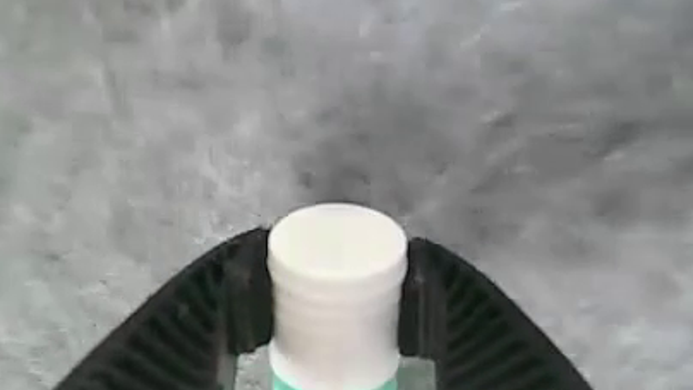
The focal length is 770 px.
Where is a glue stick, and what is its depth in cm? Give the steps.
Position in the image: (338, 255)
Endpoints: (273, 375), (395, 375)
Apparent size = 395 − 273 = 122 px
True size ≈ 1.9 cm
Distance = focal length × true size / apparent size = 770 × 1.9 / 122 = 12.0 cm
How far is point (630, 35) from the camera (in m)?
0.118
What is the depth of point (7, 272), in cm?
13.6
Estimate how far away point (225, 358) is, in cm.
10.2
